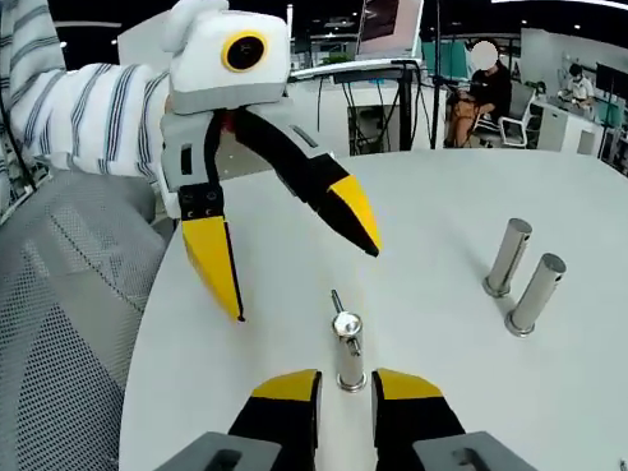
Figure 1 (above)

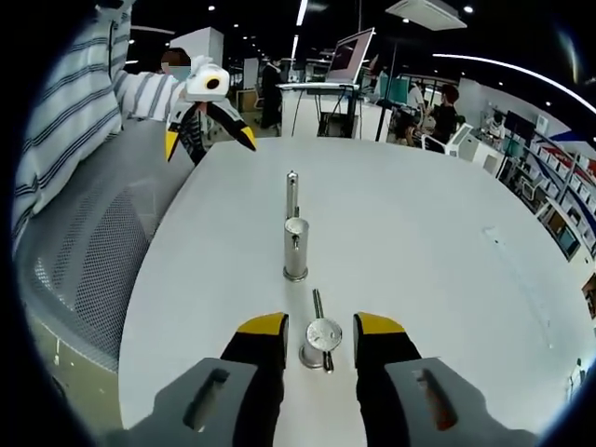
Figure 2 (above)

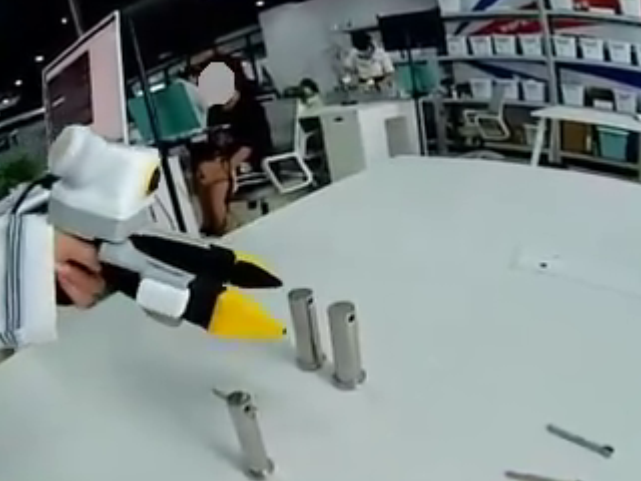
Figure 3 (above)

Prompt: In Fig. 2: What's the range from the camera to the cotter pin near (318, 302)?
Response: 168 millimetres

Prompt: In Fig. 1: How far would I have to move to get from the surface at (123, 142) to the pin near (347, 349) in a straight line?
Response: 227 millimetres

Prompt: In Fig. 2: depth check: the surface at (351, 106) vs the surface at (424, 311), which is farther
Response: the surface at (351, 106)

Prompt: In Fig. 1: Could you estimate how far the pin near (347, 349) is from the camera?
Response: 113 millimetres

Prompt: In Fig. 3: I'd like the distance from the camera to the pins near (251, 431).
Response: 218 millimetres

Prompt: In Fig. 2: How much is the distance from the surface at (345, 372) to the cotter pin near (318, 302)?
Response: 68 millimetres

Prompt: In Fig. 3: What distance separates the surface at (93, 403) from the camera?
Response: 315 millimetres

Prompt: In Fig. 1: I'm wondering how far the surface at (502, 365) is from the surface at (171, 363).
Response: 236 millimetres

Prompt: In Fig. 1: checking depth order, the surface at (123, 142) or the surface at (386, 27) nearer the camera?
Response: the surface at (123, 142)

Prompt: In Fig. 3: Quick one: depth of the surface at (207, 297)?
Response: 239 millimetres

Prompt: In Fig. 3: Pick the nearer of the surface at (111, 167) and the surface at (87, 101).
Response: the surface at (111, 167)

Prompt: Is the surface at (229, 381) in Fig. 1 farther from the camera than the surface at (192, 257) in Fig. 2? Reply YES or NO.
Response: NO

